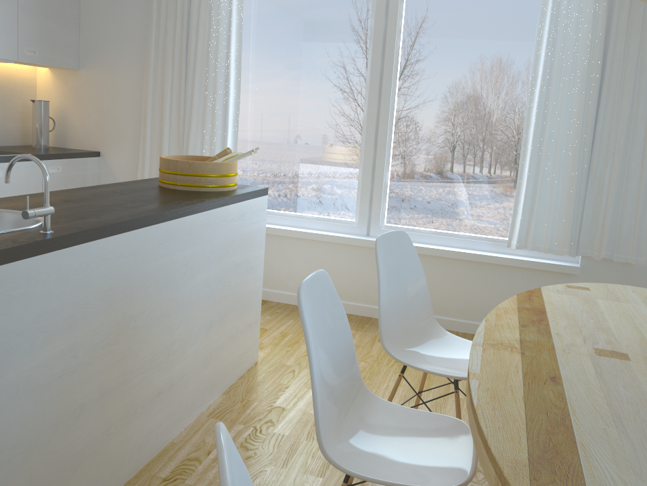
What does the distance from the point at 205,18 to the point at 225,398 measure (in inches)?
102

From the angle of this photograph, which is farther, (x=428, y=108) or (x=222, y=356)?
(x=428, y=108)

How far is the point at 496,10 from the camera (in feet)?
12.0

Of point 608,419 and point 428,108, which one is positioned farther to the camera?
point 428,108

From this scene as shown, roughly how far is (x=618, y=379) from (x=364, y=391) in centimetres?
72

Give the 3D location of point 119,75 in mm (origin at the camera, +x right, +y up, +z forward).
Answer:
(-1519, 1244, 4411)

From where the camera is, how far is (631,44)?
335 cm

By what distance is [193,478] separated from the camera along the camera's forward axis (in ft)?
7.37

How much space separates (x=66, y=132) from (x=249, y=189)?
7.83ft

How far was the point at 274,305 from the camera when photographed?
427cm

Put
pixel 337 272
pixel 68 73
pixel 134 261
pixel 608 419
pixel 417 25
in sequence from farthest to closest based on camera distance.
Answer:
pixel 68 73, pixel 337 272, pixel 417 25, pixel 134 261, pixel 608 419

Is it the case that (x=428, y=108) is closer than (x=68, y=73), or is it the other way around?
(x=428, y=108)

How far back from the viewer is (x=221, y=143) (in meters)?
4.21

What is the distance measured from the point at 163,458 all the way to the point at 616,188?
9.26ft

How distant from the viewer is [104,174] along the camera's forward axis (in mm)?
4593

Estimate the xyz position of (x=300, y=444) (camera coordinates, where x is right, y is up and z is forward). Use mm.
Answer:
(-95, -824, 2513)

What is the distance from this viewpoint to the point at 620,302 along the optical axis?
2251 mm

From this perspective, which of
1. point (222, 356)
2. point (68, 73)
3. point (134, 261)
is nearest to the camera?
point (134, 261)

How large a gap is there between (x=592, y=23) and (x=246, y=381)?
109 inches

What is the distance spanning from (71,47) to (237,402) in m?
3.05

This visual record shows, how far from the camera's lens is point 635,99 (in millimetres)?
3401

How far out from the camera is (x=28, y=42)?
3.99 m

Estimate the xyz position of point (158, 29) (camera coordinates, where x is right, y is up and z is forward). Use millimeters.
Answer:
(-1178, 1517, 4194)
